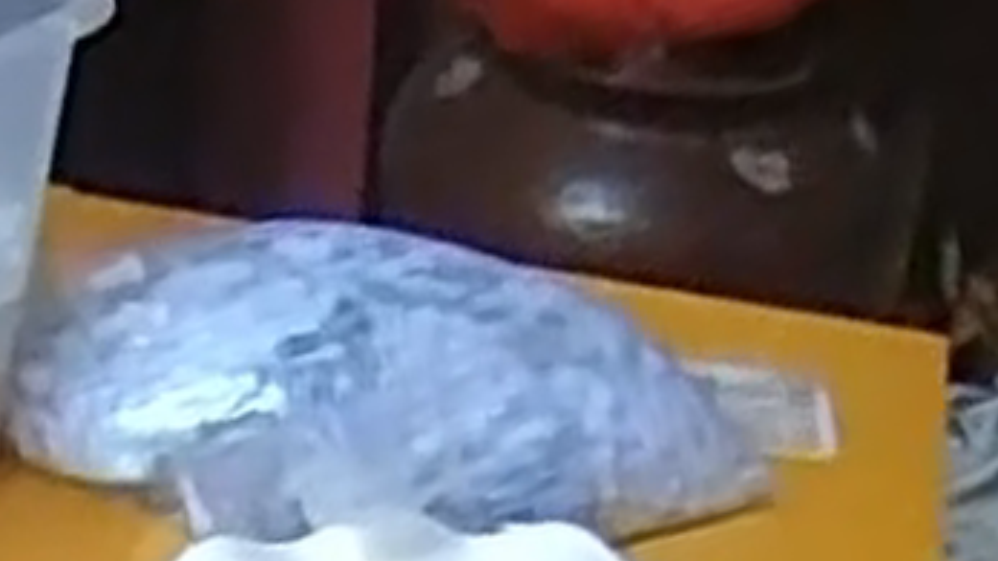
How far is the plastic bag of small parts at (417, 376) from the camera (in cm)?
64.6
